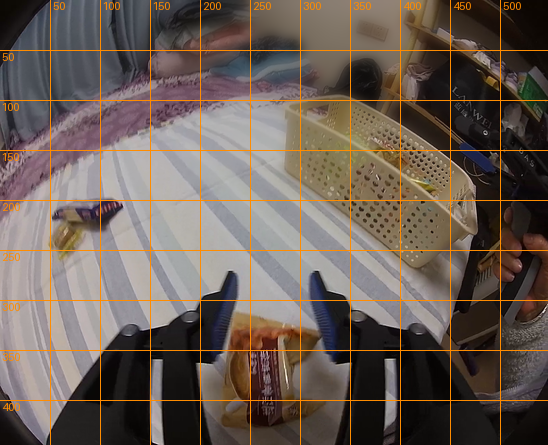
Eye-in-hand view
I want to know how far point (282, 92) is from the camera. Approximately 840 mm
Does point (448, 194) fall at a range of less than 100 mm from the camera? Nope
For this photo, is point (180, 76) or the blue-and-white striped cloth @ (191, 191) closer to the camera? The blue-and-white striped cloth @ (191, 191)
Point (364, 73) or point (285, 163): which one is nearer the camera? Point (285, 163)
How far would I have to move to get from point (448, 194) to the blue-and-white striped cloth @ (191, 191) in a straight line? Approximately 422 mm
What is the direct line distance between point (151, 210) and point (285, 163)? Approximately 204 mm
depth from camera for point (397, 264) Approximately 232 mm
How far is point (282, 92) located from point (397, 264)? Approximately 904 mm
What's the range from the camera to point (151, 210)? Approximately 246 mm
